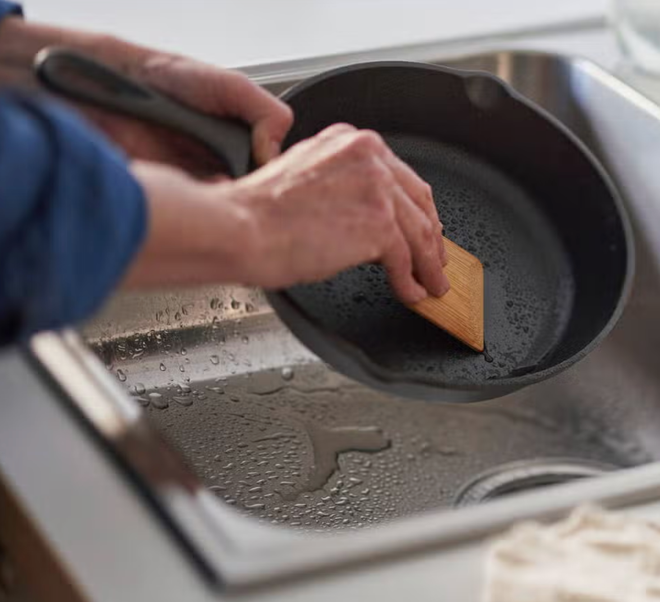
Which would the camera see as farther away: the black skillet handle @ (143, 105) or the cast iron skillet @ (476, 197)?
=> cast iron skillet
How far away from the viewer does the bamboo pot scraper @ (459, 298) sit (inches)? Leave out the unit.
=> 38.2
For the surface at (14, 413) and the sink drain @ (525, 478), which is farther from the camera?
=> sink drain @ (525, 478)
